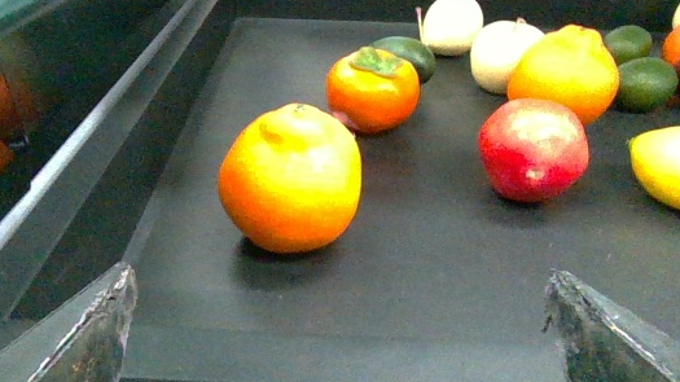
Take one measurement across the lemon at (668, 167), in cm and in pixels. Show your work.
Actual size ≈ 6.1 cm
Endpoints: (668, 127), (668, 205)
Size in the image = 205 - 127 = 78 px
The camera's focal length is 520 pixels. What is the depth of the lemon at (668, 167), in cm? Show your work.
Distance from the camera = focal length · actual size / size in the image = 520 · 6.1 / 78 = 40.7 cm
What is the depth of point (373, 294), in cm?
32.0
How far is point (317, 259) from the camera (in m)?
0.346
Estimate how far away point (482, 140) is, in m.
0.403
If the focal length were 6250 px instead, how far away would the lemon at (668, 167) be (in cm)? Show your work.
Distance from the camera = focal length · actual size / size in the image = 6250 · 6.1 / 78 = 488.8 cm
